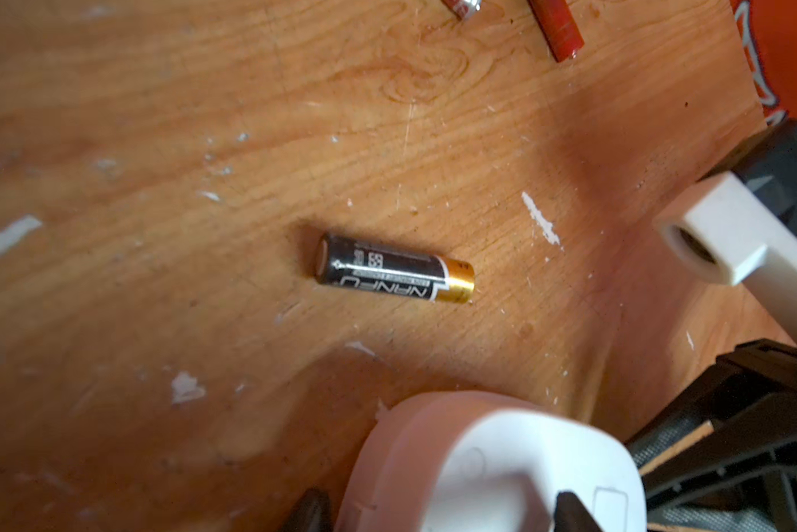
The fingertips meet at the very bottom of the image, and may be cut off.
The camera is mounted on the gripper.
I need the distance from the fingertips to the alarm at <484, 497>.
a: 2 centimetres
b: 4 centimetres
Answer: a: 2 centimetres
